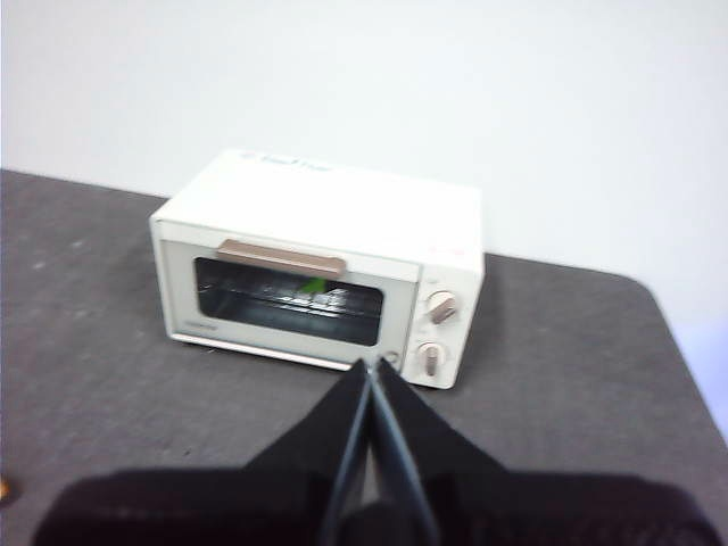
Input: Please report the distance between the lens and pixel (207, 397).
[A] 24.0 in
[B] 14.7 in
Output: [A] 24.0 in
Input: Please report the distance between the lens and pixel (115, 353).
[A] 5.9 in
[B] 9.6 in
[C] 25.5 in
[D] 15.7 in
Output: [C] 25.5 in
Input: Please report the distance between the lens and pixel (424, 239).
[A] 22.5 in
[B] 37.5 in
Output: [A] 22.5 in
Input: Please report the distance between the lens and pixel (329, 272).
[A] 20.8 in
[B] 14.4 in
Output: [A] 20.8 in
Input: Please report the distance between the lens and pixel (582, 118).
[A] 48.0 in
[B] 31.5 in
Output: [B] 31.5 in
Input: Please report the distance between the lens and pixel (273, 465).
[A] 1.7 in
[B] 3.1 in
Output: [B] 3.1 in
